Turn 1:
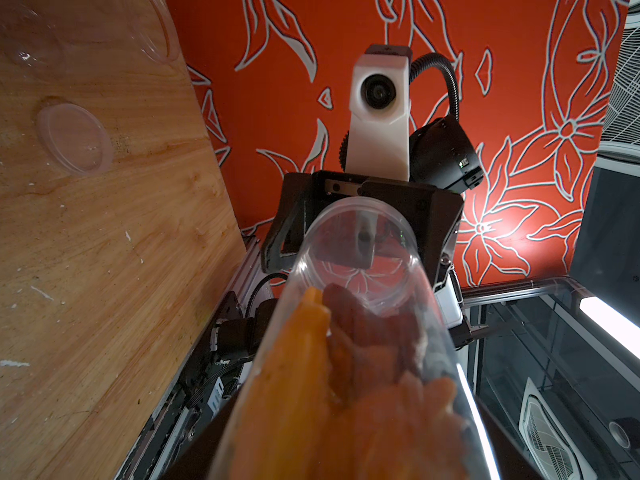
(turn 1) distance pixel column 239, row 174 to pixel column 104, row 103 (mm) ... 370
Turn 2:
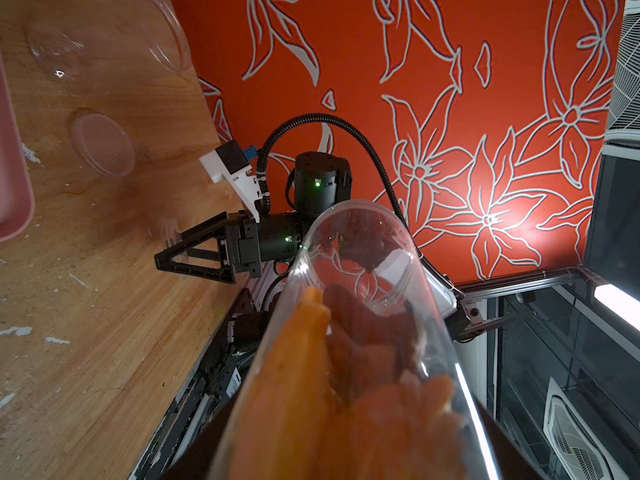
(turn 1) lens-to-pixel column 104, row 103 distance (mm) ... 341
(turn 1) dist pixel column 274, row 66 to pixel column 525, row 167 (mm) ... 665
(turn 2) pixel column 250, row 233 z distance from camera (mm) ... 329
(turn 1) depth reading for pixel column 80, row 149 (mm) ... 301
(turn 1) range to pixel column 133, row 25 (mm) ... 404
